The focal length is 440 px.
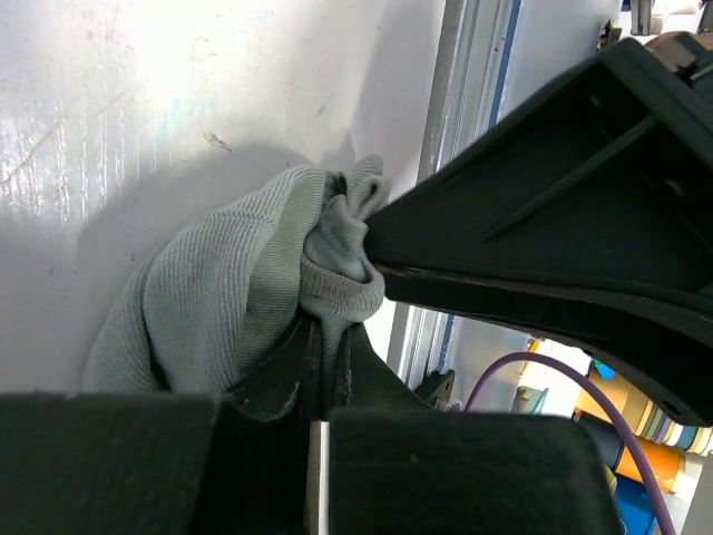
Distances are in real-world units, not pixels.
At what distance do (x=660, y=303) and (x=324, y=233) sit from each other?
8.8 cm

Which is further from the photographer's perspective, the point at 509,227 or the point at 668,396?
the point at 668,396

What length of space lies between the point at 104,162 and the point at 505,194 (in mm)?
95

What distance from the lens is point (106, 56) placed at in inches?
3.05

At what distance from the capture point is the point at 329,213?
0.437ft

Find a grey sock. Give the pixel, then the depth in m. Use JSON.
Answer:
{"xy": [224, 302], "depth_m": 0.095}

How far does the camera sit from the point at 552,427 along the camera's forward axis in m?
0.032

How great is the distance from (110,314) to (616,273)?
0.380ft

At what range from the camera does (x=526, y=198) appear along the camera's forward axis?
0.379 feet

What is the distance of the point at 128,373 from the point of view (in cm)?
9.3

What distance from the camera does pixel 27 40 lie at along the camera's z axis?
0.068 meters

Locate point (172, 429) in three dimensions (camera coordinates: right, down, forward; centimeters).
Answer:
(-1.3, 1.2, 3.1)

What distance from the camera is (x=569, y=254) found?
0.357ft

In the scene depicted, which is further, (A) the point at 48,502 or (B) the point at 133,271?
(B) the point at 133,271

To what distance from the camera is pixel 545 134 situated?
119 mm

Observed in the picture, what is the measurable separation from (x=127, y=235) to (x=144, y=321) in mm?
19

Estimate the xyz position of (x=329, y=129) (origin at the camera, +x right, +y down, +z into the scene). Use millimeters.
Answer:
(-8, -44, 137)

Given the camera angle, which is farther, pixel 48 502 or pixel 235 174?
pixel 235 174
